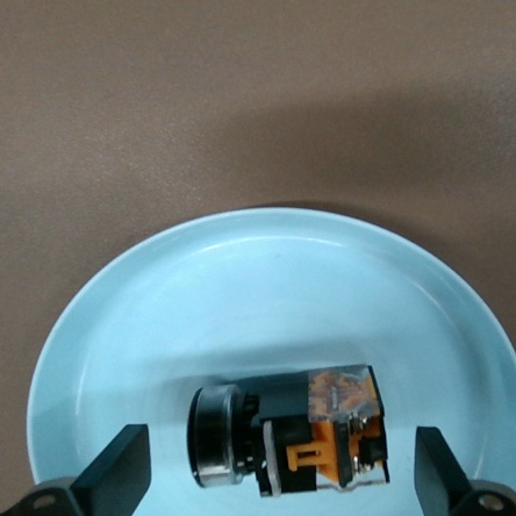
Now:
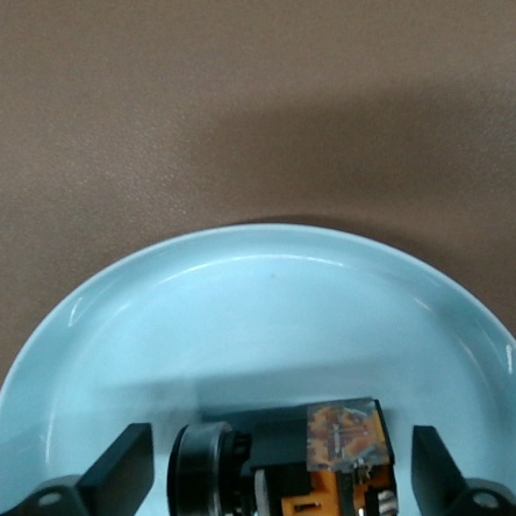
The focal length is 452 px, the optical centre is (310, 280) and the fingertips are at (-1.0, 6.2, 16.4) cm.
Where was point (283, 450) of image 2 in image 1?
[287, 405]
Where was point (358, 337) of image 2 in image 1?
[355, 311]
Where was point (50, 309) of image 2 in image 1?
[80, 286]
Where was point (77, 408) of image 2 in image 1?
[103, 378]
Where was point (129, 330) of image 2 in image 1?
[150, 305]
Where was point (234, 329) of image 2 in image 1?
[243, 303]
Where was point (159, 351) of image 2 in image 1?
[176, 324]
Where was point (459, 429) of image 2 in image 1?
[444, 393]
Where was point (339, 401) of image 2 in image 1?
[337, 367]
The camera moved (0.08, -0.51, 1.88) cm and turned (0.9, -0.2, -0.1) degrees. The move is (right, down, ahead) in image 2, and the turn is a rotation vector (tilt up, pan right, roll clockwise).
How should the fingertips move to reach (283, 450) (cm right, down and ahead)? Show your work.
In image 1: (287, 405)
Lens distortion: small
With the camera's turn undone = (287, 405) rotated by (-0.9, 0.2, 0.1) degrees = (288, 413)
Parallax in y = 413 - 450 = -37 px
Pixels from centre = 413 - 280 = 133 px
Depth = (focal length × move down - pixels from centre × move ahead) / parallax = (452 × (-0.51) - 133 × 1.88) / (-37) = (-230.52 - 250.04) / (-37) = -480.56 / (-37) = 13.0 cm
Right of the camera = (x - centre x) × depth / focal length = (283 - 310) × 13.0 / 452 = -0.8 cm
Down from the camera = (y - centre y) × depth / focal length = (450 - 280) × 13.0 / 452 = 4.9 cm
From the fingertips = (right, down, depth) - fingertips = (-0.8, 4.9, 13.0) - (-1.0, 6.2, 16.4) = (0.2, -1.3, -3.4) cm
Between the fingers? maybe
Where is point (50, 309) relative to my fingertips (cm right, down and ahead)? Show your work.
In image 1: (80, 286)
Lens distortion: small
With the camera's turn undone = (80, 286) rotated by (-0.9, 0.2, 0.1) degrees = (82, 293)
Parallax in x = 82 - 50 = 32 px
Pixels from centre = 82 - 310 = -228 px
Depth = (focal length × move right - pixels from centre × move ahead) / parallax = (452 × 0.08 - (-228) × 1.88) / 32 = (36.16 - (-428.64)) / 32 = 464.8 / 32 = 14.5 cm
Right of the camera = (x - centre x) × depth / focal length = (50 - 310) × 14.5 / 452 = -8.3 cm
Down from the camera = (y - centre y) × depth / focal length = (309 - 280) × 14.5 / 452 = 0.9 cm
From the fingertips = (right, down, depth) - fingertips = (-8.3, 0.9, 14.5) - (-1.0, 6.2, 16.4) = (-7.3, -5.3, -1.9) cm
Between the fingers? no
